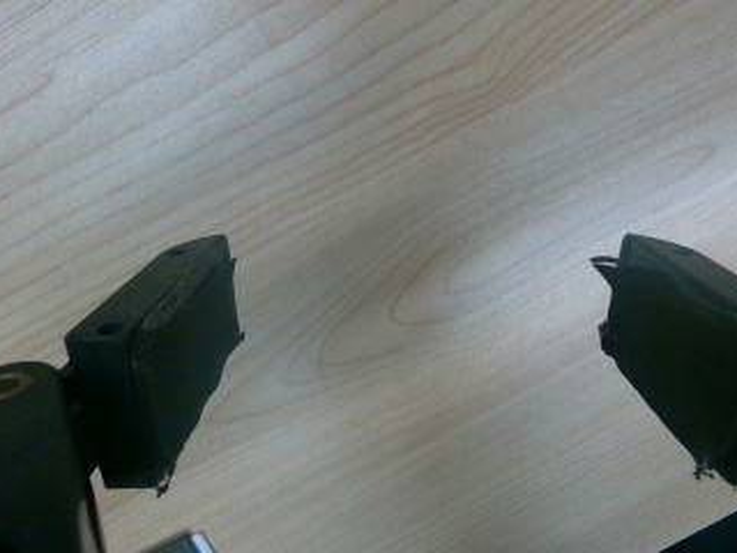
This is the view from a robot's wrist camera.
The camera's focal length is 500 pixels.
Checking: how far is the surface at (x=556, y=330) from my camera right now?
6.9 inches
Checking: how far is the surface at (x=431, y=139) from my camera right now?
6.7 inches
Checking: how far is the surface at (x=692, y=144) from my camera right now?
6.6 inches
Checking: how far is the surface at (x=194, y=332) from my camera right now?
3.5 inches
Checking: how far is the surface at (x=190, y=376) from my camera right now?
3.4 inches
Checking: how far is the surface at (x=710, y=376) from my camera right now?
3.0 inches
